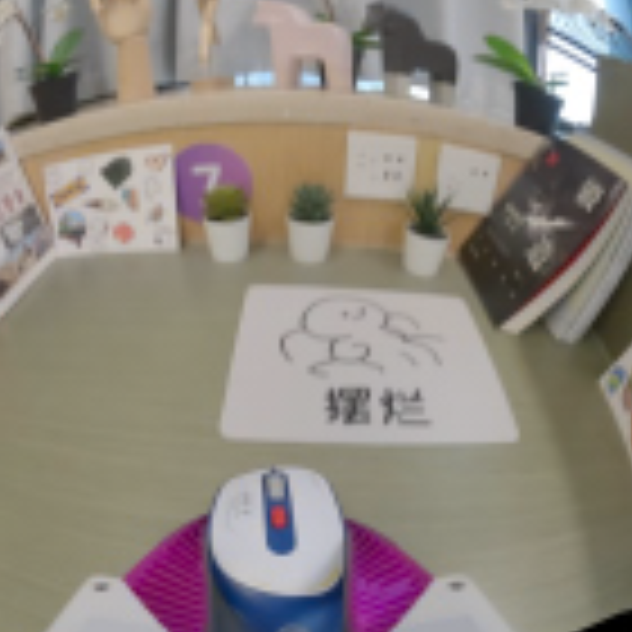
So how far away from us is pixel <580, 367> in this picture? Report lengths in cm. 38.3 cm
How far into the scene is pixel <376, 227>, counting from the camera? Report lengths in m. 0.531 m
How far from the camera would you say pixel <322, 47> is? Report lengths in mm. 437 mm
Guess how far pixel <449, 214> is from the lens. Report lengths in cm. 51.6 cm
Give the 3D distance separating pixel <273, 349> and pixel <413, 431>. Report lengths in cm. 14.9 cm
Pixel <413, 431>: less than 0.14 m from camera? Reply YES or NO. NO
